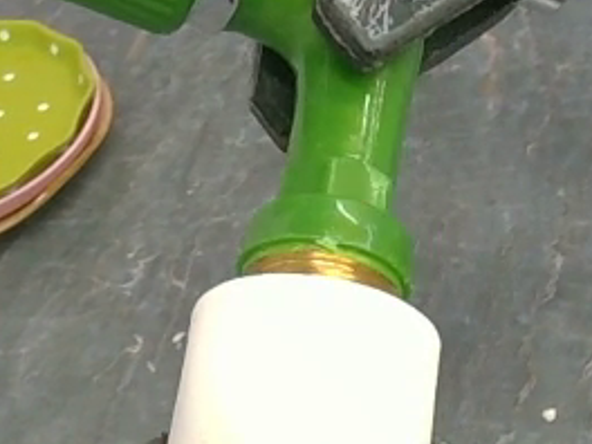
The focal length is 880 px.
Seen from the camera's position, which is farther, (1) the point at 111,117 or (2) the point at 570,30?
(2) the point at 570,30

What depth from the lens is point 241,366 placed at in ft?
0.379

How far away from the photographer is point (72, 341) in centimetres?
49.5

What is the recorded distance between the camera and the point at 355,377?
11.4 centimetres

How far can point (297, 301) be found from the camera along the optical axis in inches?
4.65

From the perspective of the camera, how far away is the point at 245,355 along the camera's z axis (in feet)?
0.380

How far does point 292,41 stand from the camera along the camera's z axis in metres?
0.153

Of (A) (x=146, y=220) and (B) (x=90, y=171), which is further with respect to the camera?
(B) (x=90, y=171)

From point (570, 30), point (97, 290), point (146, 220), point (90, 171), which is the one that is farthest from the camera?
point (570, 30)

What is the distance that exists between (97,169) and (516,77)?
0.289m

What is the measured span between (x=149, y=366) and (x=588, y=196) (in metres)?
0.275

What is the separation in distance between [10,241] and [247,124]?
0.174m

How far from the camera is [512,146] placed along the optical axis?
0.563 m

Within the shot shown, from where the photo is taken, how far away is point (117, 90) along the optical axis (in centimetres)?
65.8

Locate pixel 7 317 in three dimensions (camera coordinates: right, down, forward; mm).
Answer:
(-169, 56, 514)

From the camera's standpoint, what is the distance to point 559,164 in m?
0.546

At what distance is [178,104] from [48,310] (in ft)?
0.627

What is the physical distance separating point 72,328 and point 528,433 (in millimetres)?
259

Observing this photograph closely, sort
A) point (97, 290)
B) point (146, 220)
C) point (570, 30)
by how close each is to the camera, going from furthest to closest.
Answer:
point (570, 30)
point (146, 220)
point (97, 290)

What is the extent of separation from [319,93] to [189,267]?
0.382 metres

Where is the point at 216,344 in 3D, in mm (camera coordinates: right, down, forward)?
(-11, 17, 120)

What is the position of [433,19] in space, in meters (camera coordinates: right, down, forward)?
(0.022, -0.032, 0.148)
